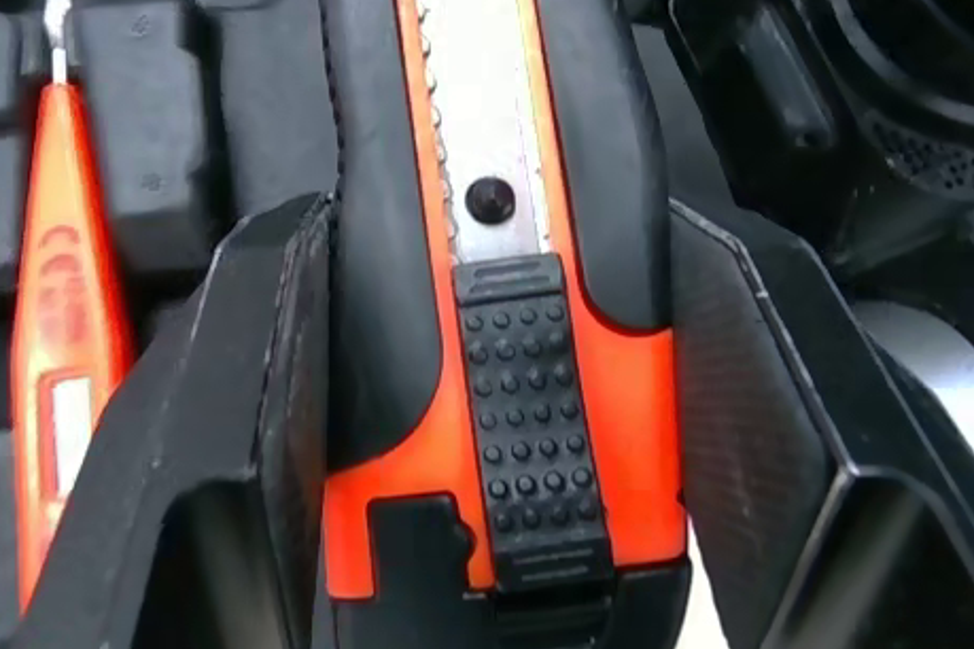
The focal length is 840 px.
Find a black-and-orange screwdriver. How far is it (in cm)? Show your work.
Location: (73, 336)
Edges: (18, 299), (124, 307)
Apparent size = sqrt((124 - 18)^2 + (307 - 299)^2) = 106 px
Actual size ≈ 1.7 cm
Distance from the camera = focal length * actual size / apparent size = 840 * 1.7 / 106 = 13.5 cm
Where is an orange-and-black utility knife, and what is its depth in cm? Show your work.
Location: (506, 433)
Edges: (338, 242), (667, 231)
Apparent size = sqrt((667 - 338)^2 + (242 - 231)^2) = 329 px
Actual size ≈ 3.7 cm
Distance from the camera = focal length * actual size / apparent size = 840 * 3.7 / 329 = 9.4 cm
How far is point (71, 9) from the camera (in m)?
0.14
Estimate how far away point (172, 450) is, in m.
0.06
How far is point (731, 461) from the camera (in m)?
0.07
